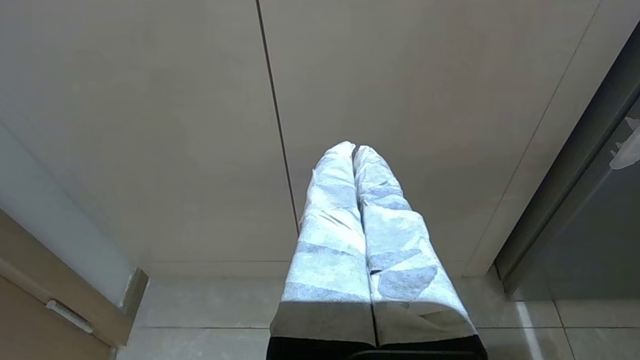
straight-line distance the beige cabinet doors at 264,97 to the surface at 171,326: 77.2 cm
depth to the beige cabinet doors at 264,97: 64.3 cm
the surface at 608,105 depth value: 65.2 cm
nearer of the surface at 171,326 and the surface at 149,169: The surface at 149,169
